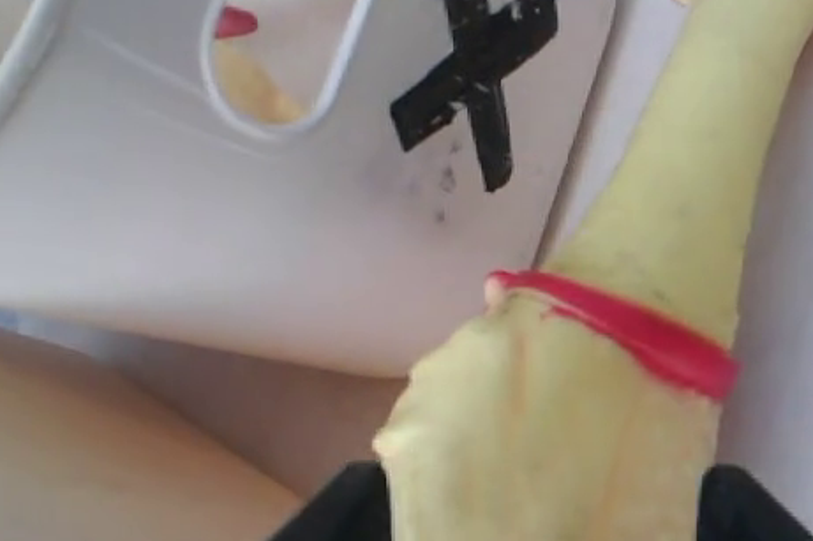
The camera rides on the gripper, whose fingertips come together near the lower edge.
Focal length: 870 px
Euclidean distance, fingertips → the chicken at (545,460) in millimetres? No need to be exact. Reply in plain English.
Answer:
26 mm.
